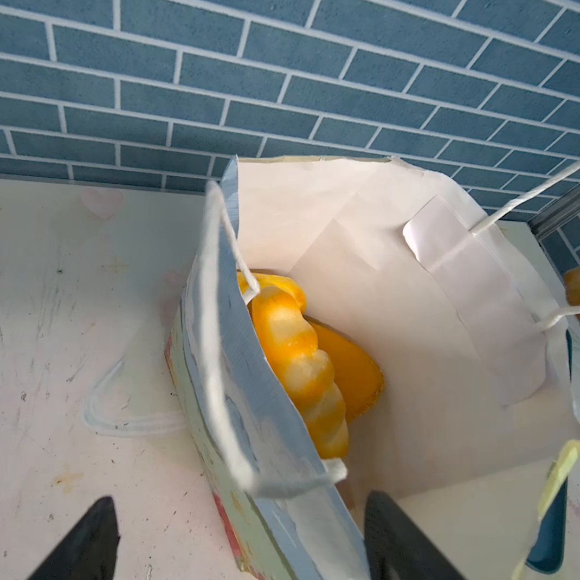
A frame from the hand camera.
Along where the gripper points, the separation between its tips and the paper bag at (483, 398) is 10.2 cm.
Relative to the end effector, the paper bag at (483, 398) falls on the right.
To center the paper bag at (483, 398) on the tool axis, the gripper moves 14.4 cm to the right and 5.7 cm down.
